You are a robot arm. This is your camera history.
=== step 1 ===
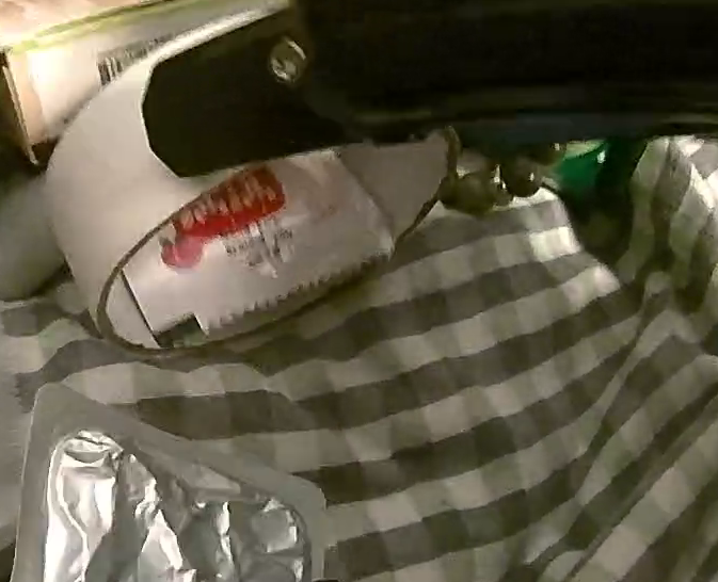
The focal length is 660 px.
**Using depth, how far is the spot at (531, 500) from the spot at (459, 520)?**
About 0.024 m.

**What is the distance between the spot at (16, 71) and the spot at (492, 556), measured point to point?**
It comes to 0.159 m.

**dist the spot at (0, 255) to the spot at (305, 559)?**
About 0.096 m, straight-line.

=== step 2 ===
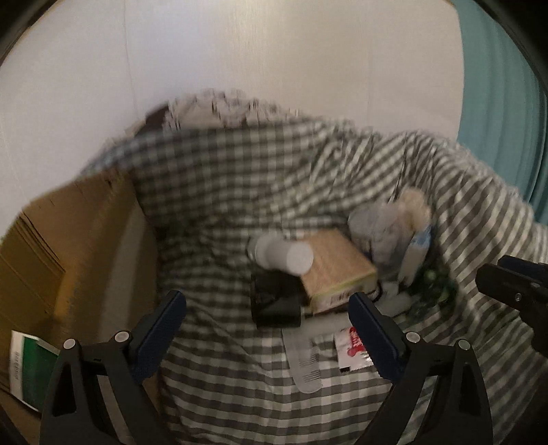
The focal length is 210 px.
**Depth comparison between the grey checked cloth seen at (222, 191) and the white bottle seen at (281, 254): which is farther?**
That's the grey checked cloth.

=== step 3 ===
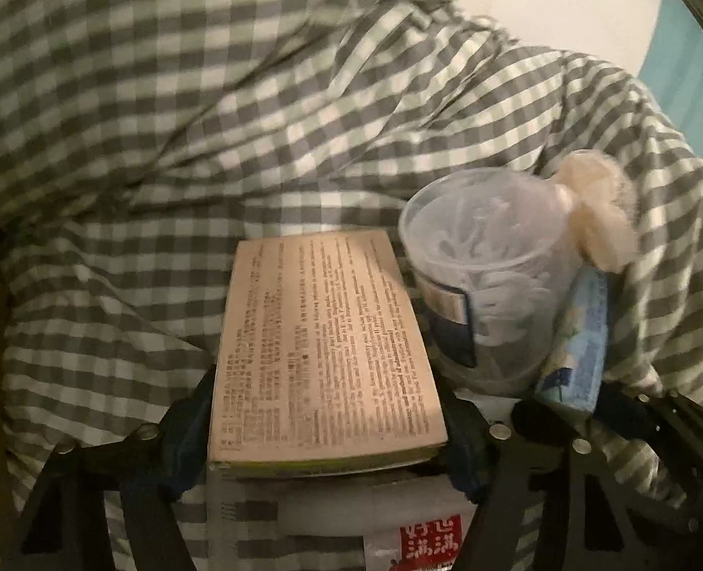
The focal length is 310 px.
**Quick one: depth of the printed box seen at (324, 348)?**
0.100 m, roughly.

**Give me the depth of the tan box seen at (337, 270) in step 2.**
0.194 m, roughly.

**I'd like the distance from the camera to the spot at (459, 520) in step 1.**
Roughly 0.153 m.

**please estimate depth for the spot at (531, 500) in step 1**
It's roughly 0.163 m from the lens.

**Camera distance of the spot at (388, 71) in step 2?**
I'd say 0.235 m.

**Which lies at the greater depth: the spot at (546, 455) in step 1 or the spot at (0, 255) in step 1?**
Farther: the spot at (546, 455) in step 1

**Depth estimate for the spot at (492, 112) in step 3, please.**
It's about 0.138 m away.

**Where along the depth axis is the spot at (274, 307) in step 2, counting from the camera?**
0.188 m or so.

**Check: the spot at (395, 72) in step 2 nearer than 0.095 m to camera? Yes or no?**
No.

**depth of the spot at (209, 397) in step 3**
Roughly 0.088 m.

